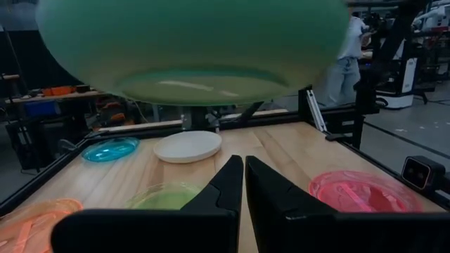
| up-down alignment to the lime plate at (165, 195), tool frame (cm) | down 21.1 |
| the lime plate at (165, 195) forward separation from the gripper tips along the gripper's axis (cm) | 26.6 |
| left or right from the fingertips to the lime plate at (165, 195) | left |
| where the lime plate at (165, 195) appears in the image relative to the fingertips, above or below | below |
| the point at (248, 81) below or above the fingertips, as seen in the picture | above |
